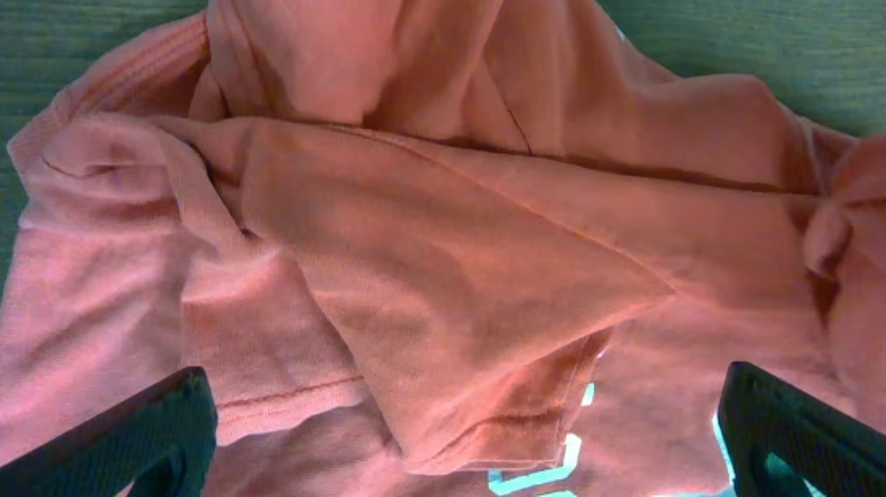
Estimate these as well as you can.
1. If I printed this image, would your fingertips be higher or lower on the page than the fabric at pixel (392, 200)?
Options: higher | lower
lower
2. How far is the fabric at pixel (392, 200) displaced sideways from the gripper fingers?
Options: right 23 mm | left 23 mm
left 23 mm
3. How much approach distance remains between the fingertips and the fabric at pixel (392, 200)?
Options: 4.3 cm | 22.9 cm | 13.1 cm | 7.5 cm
7.5 cm
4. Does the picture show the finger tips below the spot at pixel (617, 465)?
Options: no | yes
no
